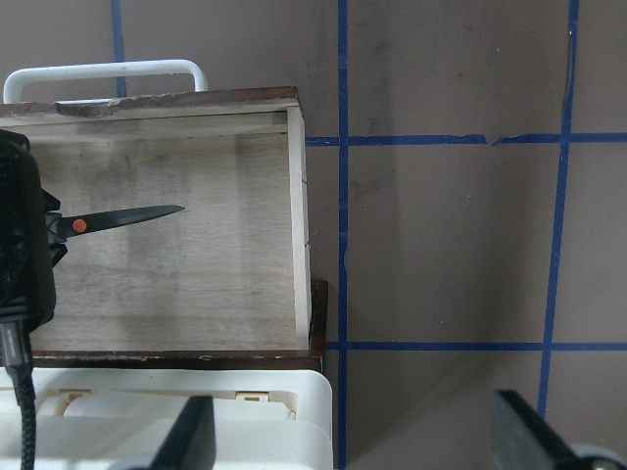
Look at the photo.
In gripper-forward terms, how far away is the white bar handle from the tips, in cm? No need to be exact. Answer in a sentence.
=> The forward offset of the white bar handle from the gripper's fingertips along the approach axis is 22 centimetres.
The gripper needs to line up with the white bar handle; what side-to-side move does that take, in cm? No need to be exact. Answer in a sentence.
=> Measured left/right from the fingertips, the white bar handle sits 25 centimetres left.
How much up or down, in tool terms, separates the jaws' aim from the white bar handle, in cm? No need to be exact. Answer in a sentence.
=> The up/down offset of the white bar handle from the tool axis, in the end effector's frame, is 16 centimetres up.
